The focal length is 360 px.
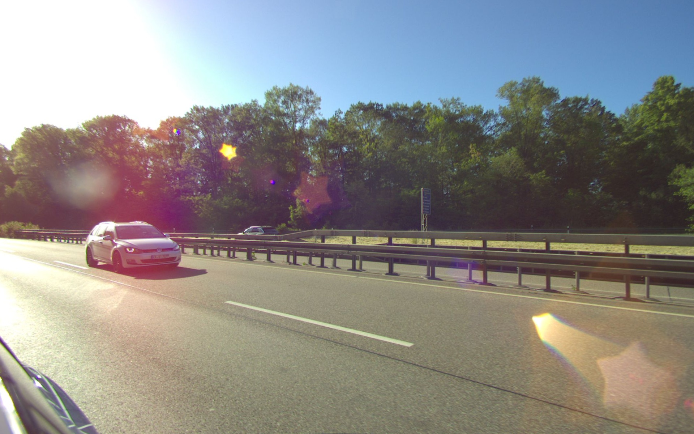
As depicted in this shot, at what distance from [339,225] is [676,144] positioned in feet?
157

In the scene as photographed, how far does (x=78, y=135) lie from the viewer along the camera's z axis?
79.4 meters

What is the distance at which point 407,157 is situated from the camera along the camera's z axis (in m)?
60.6

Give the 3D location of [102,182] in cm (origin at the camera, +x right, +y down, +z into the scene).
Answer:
(-5220, -716, 7858)

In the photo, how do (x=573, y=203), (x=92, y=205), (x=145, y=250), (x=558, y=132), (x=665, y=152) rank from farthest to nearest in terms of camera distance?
(x=92, y=205), (x=558, y=132), (x=665, y=152), (x=573, y=203), (x=145, y=250)

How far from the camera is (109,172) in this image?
77679 mm

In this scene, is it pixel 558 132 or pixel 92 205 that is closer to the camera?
pixel 558 132

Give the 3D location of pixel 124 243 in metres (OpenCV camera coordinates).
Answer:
(-7.52, 0.93, 12.50)

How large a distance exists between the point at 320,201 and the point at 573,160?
41.9 meters

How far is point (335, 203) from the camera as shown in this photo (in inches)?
2259

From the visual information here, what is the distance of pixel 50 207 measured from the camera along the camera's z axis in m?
80.0

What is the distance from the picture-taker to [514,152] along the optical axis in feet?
176

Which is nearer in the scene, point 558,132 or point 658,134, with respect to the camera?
point 658,134

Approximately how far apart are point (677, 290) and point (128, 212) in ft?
274

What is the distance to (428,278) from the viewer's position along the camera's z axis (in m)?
12.3

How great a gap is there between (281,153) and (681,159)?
6354 cm

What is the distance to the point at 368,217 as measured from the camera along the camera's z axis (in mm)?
54130

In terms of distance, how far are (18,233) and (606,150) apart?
83.3 meters

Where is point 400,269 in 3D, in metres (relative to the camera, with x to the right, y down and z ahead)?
(2.40, 2.13, 14.68)

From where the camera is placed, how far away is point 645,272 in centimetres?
625

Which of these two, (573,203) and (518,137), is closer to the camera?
(573,203)

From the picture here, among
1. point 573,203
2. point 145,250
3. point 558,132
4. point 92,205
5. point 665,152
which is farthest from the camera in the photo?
point 92,205

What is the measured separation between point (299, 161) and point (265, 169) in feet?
22.0
